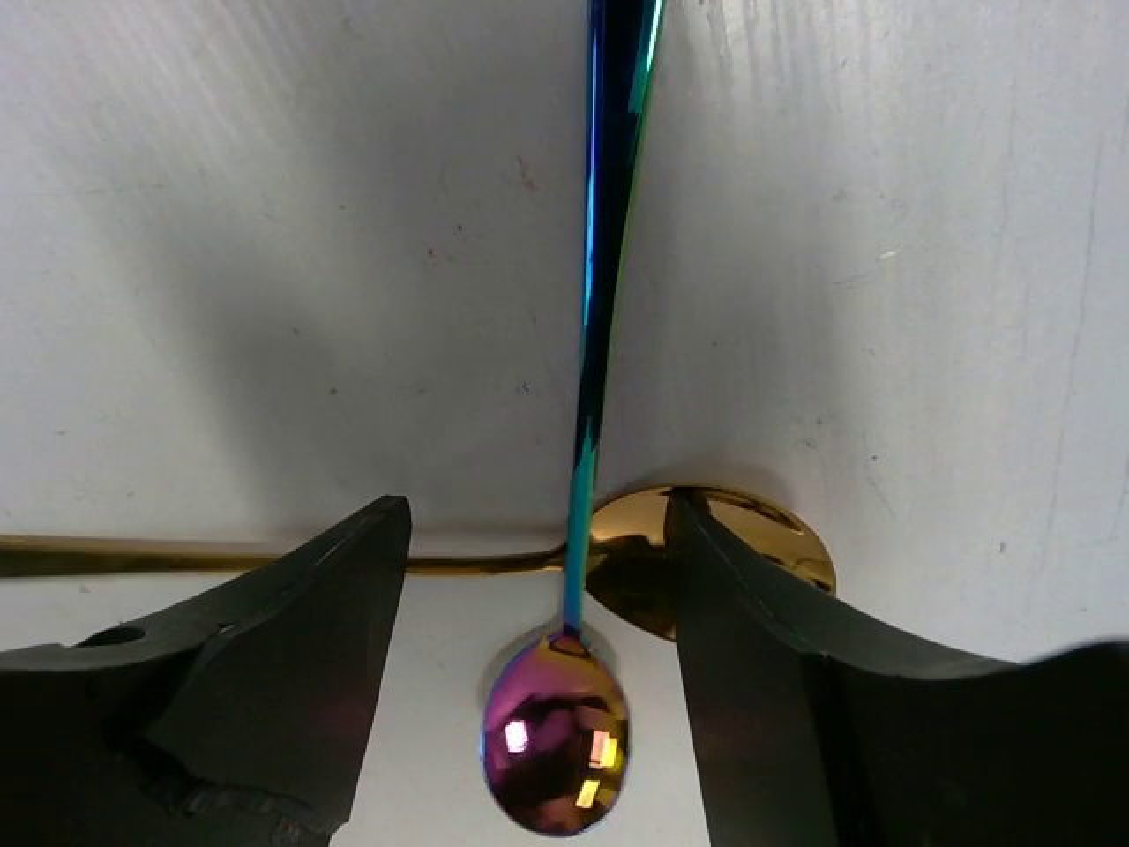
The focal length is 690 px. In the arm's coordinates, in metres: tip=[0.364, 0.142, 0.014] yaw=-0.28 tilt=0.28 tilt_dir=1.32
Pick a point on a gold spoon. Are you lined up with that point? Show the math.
Gold spoon: pixel (628, 577)
Where the gripper would land: (536, 503)
Offset right in the picture ≈ 0.021 m
Offset up in the picture ≈ -0.019 m
Picture right, in the arm's axes = (cos(yaw), sin(yaw)) = (cos(-0.28), sin(-0.28)) = (0.961, -0.276)
Picture up, in the arm's axes = (-sin(yaw), cos(yaw)) = (0.276, 0.961)
Move = offset right × picture right + offset up × picture up = 0.021 × (0.961, -0.276) + (-0.019) × (0.276, 0.961) = (0.015, -0.024) m
New position = tip + move = (0.364, 0.142) + (0.015, -0.024) = (0.379, 0.118) m
Length of the move = √(0.015² + (-0.024)²) = 0.028 m
Lined up (within 0.02 m)? 0.028 ≥ 0.02, so no
